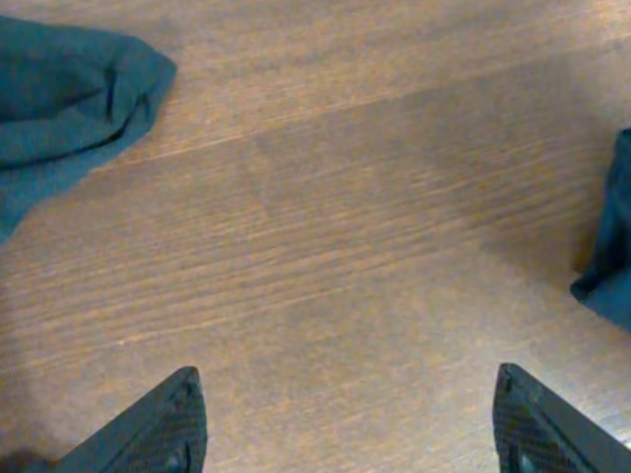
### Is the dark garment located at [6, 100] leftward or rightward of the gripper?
left

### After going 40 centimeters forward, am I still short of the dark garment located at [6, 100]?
No.

